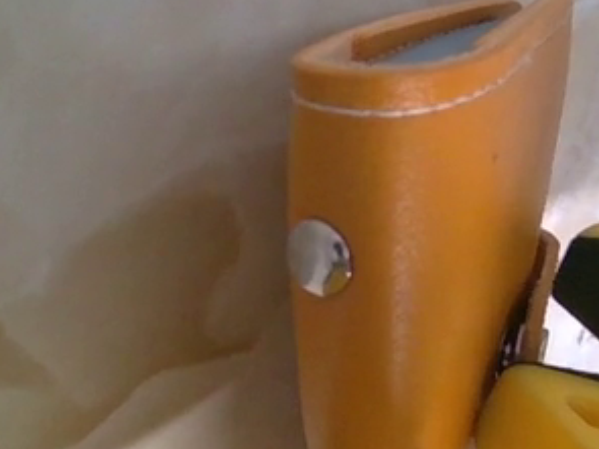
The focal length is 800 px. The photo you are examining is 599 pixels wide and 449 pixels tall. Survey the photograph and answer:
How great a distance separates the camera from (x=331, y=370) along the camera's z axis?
0.07 m

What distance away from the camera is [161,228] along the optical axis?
0.300ft

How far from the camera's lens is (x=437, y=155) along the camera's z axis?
6.7cm

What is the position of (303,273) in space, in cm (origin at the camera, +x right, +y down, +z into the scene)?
(0.0, 0.4, 7.2)

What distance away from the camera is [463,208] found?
74 millimetres

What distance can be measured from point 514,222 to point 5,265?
0.187ft

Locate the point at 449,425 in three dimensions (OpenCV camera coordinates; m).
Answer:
(0.018, 0.024, 0.092)

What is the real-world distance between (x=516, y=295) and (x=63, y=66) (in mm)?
67

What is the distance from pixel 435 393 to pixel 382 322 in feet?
0.05

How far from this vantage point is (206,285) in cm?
10.0

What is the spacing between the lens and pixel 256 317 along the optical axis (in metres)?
0.11

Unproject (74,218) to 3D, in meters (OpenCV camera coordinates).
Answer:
(-0.023, -0.001, 0.082)

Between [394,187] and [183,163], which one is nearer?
[394,187]

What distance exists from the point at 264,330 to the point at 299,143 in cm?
4.7

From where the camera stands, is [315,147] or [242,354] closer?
[315,147]

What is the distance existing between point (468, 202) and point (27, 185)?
0.04 metres

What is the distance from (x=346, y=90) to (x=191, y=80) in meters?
0.03

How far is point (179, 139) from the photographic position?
0.09 m

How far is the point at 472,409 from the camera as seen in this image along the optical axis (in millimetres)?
103

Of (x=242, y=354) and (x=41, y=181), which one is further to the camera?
(x=242, y=354)

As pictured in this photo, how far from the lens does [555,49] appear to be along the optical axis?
0.329 feet
